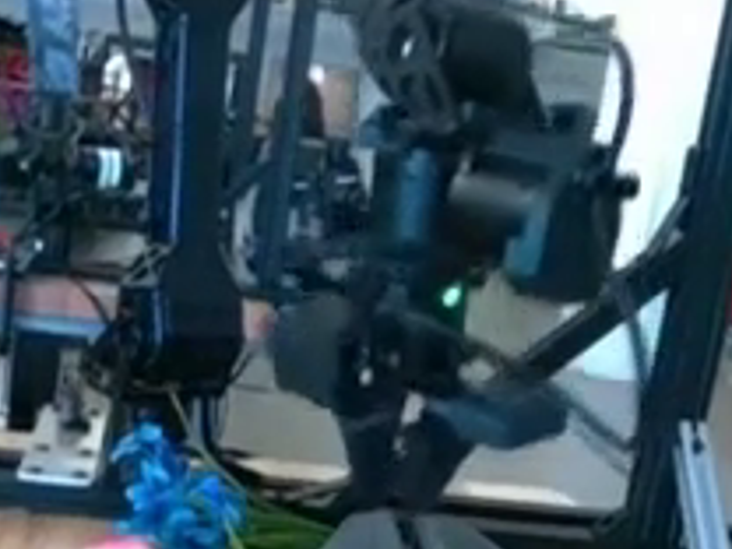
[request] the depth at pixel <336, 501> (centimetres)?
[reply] 77.7 cm
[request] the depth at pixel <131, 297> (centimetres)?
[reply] 73.7 cm
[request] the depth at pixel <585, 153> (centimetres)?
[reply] 52.1 cm
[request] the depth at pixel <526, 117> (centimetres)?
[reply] 56.1 cm
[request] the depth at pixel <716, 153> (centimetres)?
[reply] 78.5 cm
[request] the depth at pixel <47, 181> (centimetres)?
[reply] 209.0 cm
